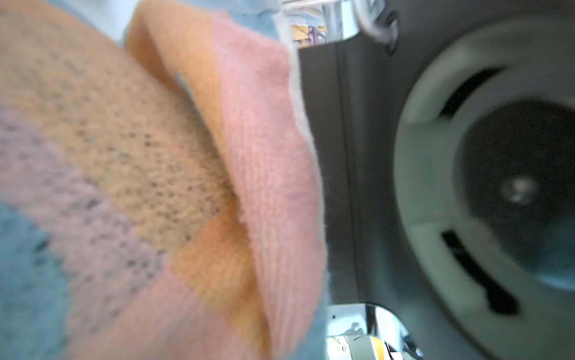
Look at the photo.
I need to know which of point (328, 113) and point (429, 31) is farther from the camera. Answer: point (328, 113)
What distance is point (302, 303) from the camera at? Answer: ~2.2 inches
How far are point (449, 95) and point (302, 303) from each other? Answer: ~2.9 inches
Point (431, 324) from point (486, 31), distance? Answer: ~3.5 inches
Point (430, 240) vs point (486, 31), which is nearer the lens? Answer: point (486, 31)
How far is point (430, 240) from point (328, 113)? Answer: ~2.7 inches
